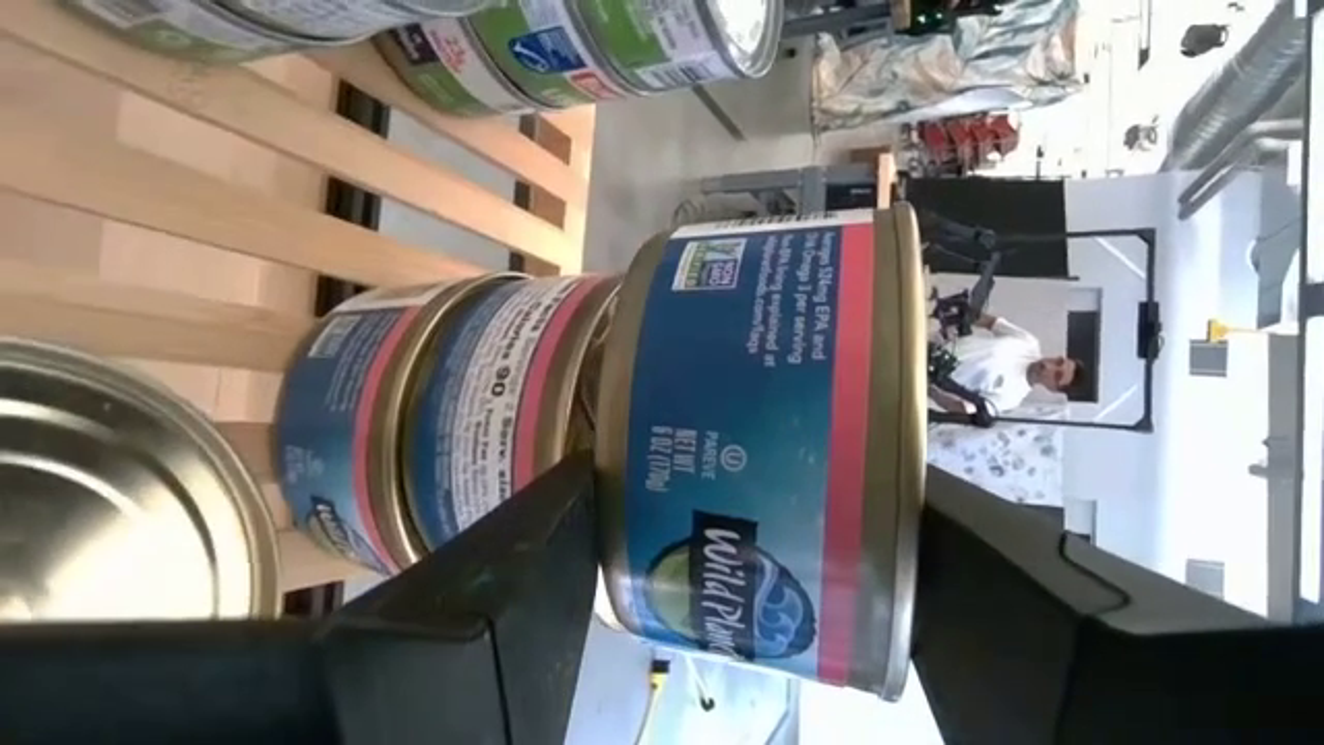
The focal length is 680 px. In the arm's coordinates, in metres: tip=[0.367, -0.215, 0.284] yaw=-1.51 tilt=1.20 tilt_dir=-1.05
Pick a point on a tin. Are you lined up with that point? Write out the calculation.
Tin: pixel (760, 454)
Spot straight below the gripper: (453, 471)
Gap right in the image ≈ -0.018 m (measured in the arm's xy plane; from this camera angle, the point appears right of the landing spot)
Gap up in the image ≈ 0.006 m
Image right, in the arm's axes = (cos(yaw), sin(yaw)) = (cos(-1.51), sin(-1.51)) = (0.061, -0.998)
Image up, in the arm's axes = (-sin(yaw), cos(yaw)) = (0.998, 0.061)
Move = gap right · image right + gap up · image up = -0.018 · (0.061, -0.998) + 0.006 · (0.998, 0.061) = (0.005, 0.018) m
Target = tip + move = (0.367, -0.215) + (0.005, 0.018) = (0.372, -0.197) m
Distance to move = √(0.005² + 0.018²) = 0.019 m
Lined up (within 0.02 m)? 0.019 < 0.02, so yes
